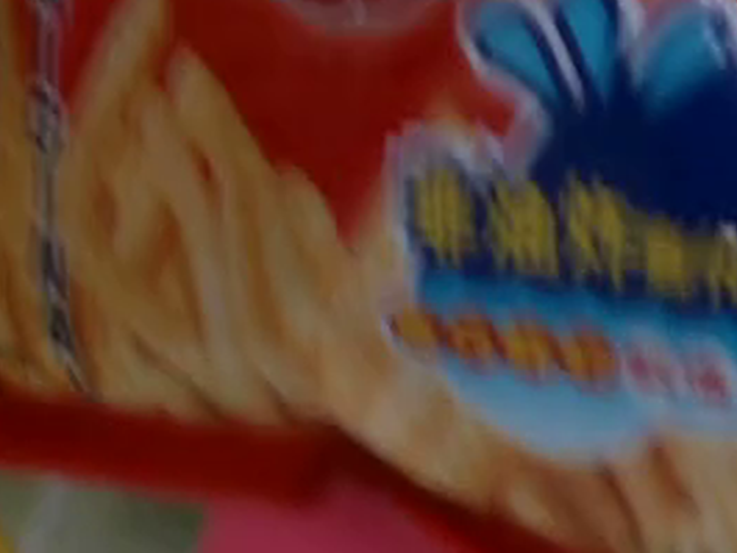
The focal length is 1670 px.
Let me know the depth of the surface at (221, 6).
a) 40.7 cm
b) 172.2 cm
c) 83.7 cm
d) 19.8 cm
d
What's the depth of the surface at (368, 48) in this frame?
a) 5.7 cm
b) 10.3 cm
c) 33.1 cm
d) 18.4 cm
d
What depth does the camera see the surface at (337, 201) at?
a) 19.1 cm
b) 11.0 cm
a
Who's closer to the camera, the surface at (482, 384) or the surface at (93, 168)?
a) the surface at (482, 384)
b) the surface at (93, 168)
a
Camera-to-surface at (54, 84) range?
a) 48.2 cm
b) 22.0 cm
b
How far does the surface at (137, 473) lie from the point of view of this shot?
a) 23.1 cm
b) 38.7 cm
a
